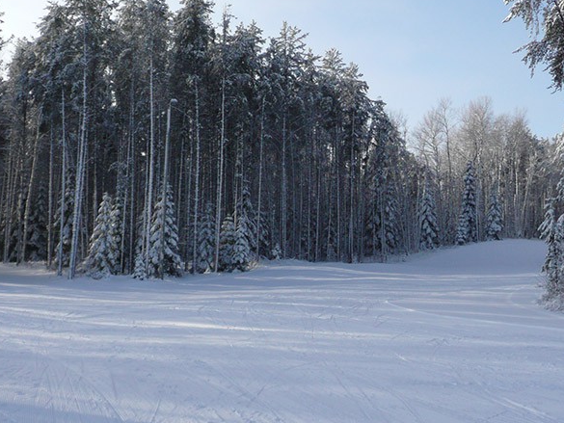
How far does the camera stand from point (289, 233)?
137 feet

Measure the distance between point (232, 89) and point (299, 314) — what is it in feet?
56.8

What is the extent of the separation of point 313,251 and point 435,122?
22038 millimetres

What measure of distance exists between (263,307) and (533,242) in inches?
1648

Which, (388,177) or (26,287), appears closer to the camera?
(26,287)

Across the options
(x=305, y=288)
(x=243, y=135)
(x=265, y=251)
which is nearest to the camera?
(x=305, y=288)

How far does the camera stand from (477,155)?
55332 mm

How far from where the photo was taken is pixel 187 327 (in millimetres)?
11727

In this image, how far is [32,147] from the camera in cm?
3870

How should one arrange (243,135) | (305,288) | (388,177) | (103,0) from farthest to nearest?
(388,177) > (243,135) > (103,0) > (305,288)

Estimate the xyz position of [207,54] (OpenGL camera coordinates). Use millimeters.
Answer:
(-3840, 8264, -27125)

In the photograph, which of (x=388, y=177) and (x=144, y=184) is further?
(x=388, y=177)

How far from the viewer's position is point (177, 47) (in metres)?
26.5

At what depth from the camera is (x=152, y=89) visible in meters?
25.7

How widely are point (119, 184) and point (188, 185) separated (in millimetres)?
3771

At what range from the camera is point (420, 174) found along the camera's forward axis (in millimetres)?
51875

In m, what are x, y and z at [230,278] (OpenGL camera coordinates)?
(-2.34, -3.13, -25.06)

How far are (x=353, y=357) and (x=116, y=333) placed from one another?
5100 millimetres

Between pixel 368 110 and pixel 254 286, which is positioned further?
pixel 368 110

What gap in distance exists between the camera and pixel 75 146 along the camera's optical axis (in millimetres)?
31584

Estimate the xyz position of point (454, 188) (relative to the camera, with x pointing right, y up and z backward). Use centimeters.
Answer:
(2023, 274, -5915)

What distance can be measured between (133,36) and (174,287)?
1285 centimetres

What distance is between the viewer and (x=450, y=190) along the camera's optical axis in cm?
5628
